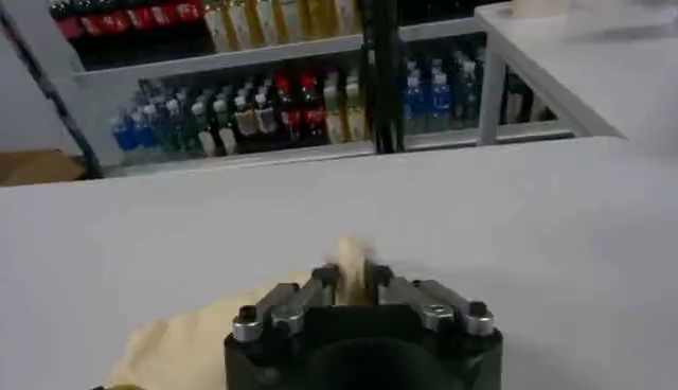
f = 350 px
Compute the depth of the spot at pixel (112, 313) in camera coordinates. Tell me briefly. Maybe 20.8 cm.
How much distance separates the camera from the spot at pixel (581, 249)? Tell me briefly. 20.4 cm, roughly.
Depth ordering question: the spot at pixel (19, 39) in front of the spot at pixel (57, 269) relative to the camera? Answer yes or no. no
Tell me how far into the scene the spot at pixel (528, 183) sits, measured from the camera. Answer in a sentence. Its depth is about 25.1 cm.
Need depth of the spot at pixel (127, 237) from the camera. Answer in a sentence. It's 25.7 cm away.
